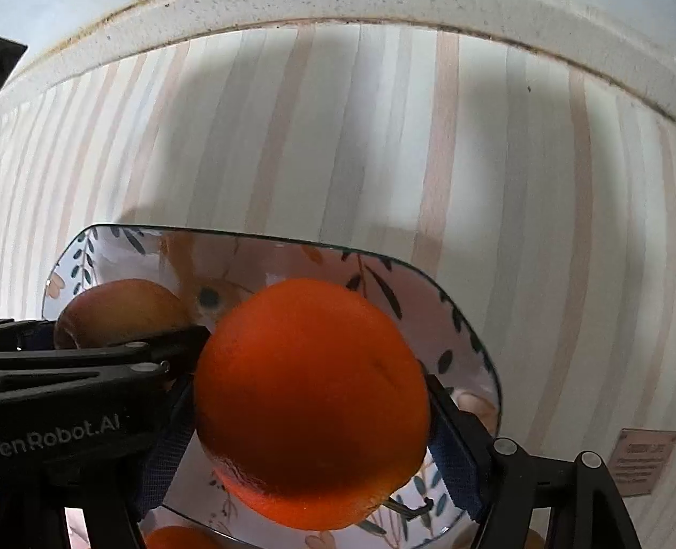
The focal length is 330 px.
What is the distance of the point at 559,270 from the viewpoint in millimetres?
126

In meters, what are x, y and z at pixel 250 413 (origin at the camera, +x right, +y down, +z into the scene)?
(-0.022, 0.036, 0.078)

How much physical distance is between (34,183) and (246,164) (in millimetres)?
227

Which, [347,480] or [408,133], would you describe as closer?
[347,480]

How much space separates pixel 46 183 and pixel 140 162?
0.405 ft

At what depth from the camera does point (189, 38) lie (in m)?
0.161

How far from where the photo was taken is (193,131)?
6.29 inches

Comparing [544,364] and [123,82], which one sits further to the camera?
[123,82]

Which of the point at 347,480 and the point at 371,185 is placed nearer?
the point at 347,480

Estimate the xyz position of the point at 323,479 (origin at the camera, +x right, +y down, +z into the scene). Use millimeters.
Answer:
(-3, 53, 74)

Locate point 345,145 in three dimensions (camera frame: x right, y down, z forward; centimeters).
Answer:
(0.4, -5.9, 14.5)

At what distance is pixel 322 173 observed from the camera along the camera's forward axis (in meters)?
0.146

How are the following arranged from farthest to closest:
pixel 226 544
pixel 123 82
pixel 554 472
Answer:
1. pixel 123 82
2. pixel 226 544
3. pixel 554 472

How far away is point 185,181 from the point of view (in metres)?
0.159

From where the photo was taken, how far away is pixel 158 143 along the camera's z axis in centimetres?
16.4

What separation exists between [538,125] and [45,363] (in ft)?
0.709

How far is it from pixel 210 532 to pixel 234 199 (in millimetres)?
201

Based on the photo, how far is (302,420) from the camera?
0.244 feet

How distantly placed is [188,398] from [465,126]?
0.516ft

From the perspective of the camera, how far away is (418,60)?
139 millimetres

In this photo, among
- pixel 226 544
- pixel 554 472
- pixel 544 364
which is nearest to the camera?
pixel 554 472

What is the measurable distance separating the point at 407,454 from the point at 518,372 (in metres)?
0.078

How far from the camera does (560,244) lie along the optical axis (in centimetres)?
12.6
